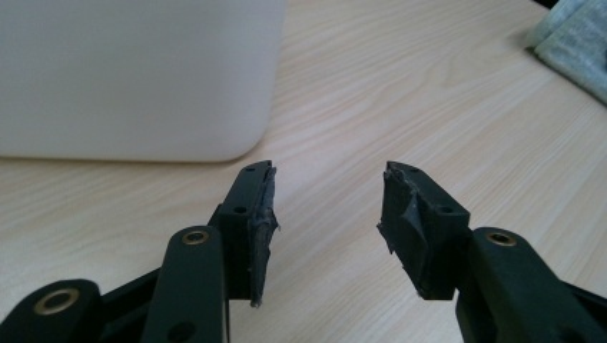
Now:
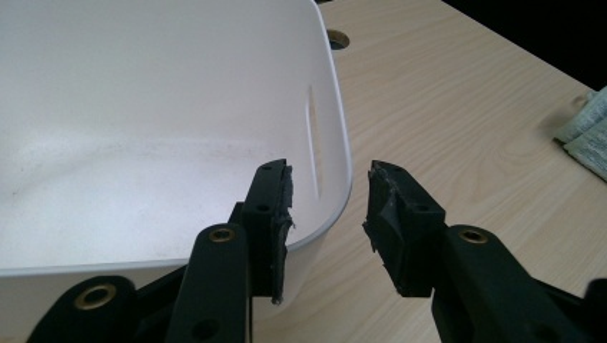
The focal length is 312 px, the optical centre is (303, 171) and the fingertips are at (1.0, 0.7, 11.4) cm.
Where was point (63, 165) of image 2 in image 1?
out of view
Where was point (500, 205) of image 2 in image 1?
[472, 90]
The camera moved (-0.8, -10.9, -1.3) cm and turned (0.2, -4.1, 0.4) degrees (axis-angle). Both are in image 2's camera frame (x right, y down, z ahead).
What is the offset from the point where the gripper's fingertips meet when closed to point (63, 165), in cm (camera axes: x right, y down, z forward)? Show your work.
In image 1: out of view, so can't triangulate
Depth ≈ 26.1 cm
Right of the camera ≈ -20.3 cm
Down from the camera ≈ -0.6 cm
Offset = (right, down, depth) - fingertips = (-20.3, -0.6, 26.1) - (1.0, 0.7, 11.4) = (-21.3, -1.3, 14.7) cm
Between the fingers? no
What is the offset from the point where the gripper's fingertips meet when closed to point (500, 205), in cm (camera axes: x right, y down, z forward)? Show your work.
In image 1: (472, 90)
Lens distortion: small
Corrected for the turn = (472, 90) rotated by (-0.2, 4.1, -0.4) degrees = (501, 86)
Disparity in y = 86 - 205 = -119 px
Pixels from centre = 86 - 171 = -85 px
Depth = (focal length × move down - pixels from centre × move ahead) / disparity = (312 × (-10.9) - (-85) × (-1.3)) / (-119) = (-3400.8 - 110.5) / (-119) = -3511.3 / (-119) = 29.5 cm
Right of the camera ≈ 18.8 cm
Down from the camera ≈ 3.2 cm
Offset = (right, down, depth) - fingertips = (18.8, 3.2, 29.5) - (1.0, 0.7, 11.4) = (17.8, 2.5, 18.1) cm
Between the fingers? no
